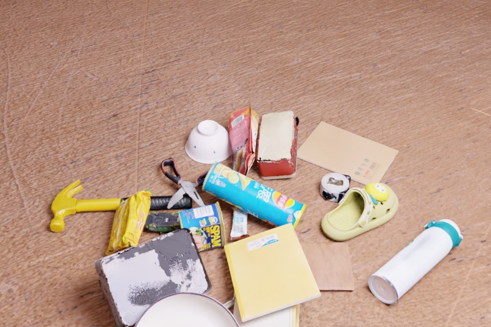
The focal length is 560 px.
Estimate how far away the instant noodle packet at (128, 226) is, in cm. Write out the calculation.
Endpoints: (150, 191), (106, 254)
Physical size ~ 15.3 cm
Size in pixels = sqrt((150 - 106)**2 + (254 - 191)**2) = 77 px
Depth = focal length * physical size / size in pixels = 560 * 15.3 / 77 = 111.3 cm
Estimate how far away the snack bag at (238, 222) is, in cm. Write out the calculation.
Endpoints: (235, 207), (235, 240)
Physical size ~ 7.1 cm
Size in pixels = 240 - 207 = 33 px
Depth = focal length * physical size / size in pixels = 560 * 7.1 / 33 = 120.5 cm
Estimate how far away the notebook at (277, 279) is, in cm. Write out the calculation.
Endpoints: (232, 284), (307, 259)
Physical size ~ 14.6 cm
Size in pixels = sqrt((307 - 232)**2 + (284 - 259)**2) = 79 px
Depth = focal length * physical size / size in pixels = 560 * 14.6 / 79 = 103.5 cm
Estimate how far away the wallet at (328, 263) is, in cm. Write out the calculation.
Endpoints: (301, 242), (353, 289)
Physical size ~ 14.0 cm
Size in pixels = sqrt((353 - 301)**2 + (289 - 242)**2) = 70 px
Depth = focal length * physical size / size in pixels = 560 * 14.0 / 70 = 112.0 cm
